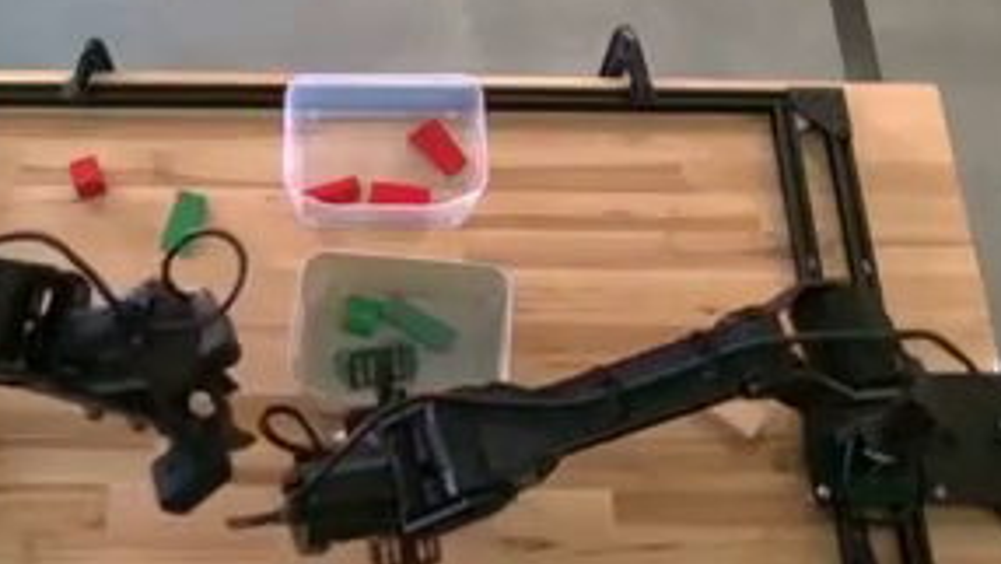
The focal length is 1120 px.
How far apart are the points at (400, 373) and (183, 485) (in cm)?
18.4
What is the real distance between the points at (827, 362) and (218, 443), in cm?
41.1
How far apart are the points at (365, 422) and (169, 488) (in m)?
0.159
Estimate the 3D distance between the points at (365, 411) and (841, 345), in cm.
34.2
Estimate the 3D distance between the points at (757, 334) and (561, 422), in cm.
12.6
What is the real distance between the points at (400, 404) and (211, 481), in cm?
16.5
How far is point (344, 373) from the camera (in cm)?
84.6
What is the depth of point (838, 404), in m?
0.674
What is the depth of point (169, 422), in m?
0.822
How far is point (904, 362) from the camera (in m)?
0.684
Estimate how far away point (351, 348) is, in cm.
84.2
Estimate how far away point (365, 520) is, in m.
0.727
